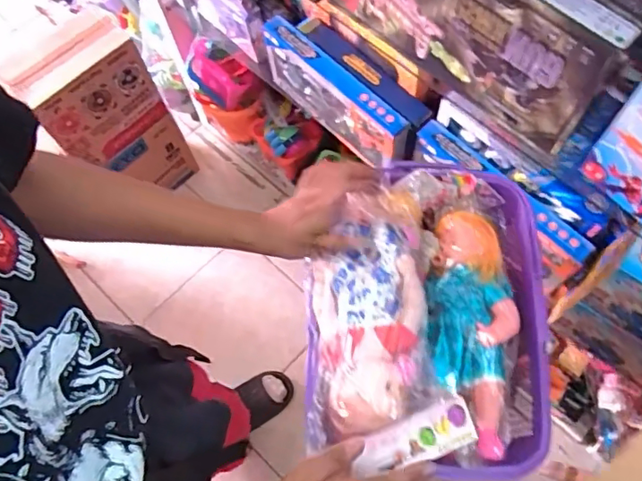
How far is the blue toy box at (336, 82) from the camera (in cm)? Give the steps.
Edges: (264, 24), (412, 149)
Real span ~ 39.0 cm
Span in the image = sqrt((412 - 264)**2 + (149 - 24)**2) = 194 px
Focal length ~ 540 px
Depth = focal length * real span / span in the image = 540 * 39.0 / 194 = 108.6 cm
